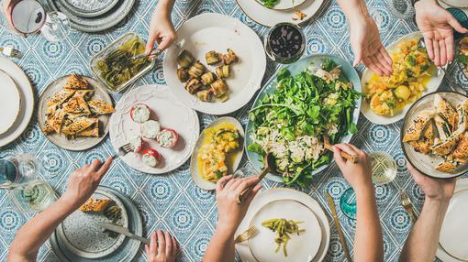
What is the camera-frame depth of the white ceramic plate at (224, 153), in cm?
231.6
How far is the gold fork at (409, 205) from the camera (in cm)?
226.2
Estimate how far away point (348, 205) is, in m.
2.28
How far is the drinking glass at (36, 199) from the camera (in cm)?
237.3
